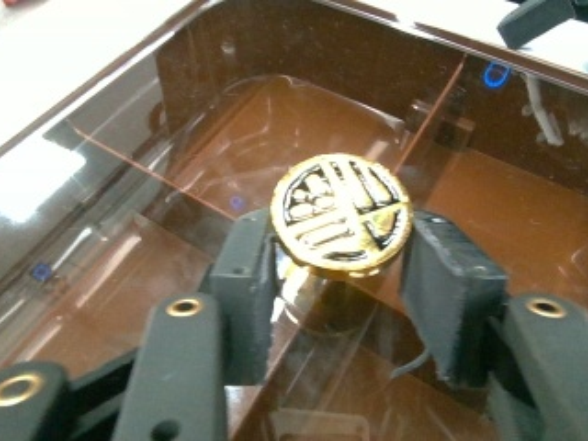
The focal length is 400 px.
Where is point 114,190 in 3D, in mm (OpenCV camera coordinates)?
(-88, -15, 198)

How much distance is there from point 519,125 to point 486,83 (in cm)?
2.8

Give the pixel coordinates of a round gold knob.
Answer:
[340, 214]

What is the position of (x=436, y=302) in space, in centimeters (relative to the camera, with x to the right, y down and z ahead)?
(2.9, 1.7, 8.1)

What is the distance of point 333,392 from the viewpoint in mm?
157

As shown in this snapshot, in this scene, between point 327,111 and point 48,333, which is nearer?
point 48,333

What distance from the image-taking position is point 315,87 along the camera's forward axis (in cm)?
24.8

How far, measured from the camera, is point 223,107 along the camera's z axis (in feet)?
0.789

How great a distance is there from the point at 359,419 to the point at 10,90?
0.309 metres

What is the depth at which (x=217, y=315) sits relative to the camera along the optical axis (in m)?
0.068

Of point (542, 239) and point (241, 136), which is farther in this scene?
point (241, 136)

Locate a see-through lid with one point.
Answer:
(144,138)

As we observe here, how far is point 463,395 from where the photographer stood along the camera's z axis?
0.153m

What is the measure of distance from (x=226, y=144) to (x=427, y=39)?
11.7 cm

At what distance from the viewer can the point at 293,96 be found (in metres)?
0.244

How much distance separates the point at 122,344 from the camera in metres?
0.170

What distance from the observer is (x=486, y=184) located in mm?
205

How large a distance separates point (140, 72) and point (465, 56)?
156 mm

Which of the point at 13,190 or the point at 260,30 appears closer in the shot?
the point at 13,190
